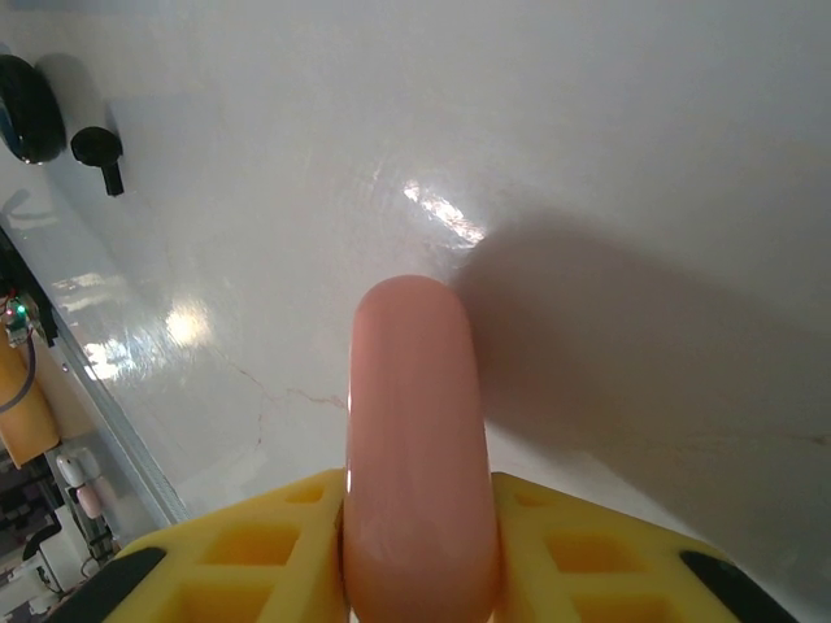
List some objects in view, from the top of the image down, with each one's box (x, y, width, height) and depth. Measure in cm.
- black round object: [0, 55, 66, 109], 23.4 cm
- black knob: [71, 127, 54, 69], 19.7 cm

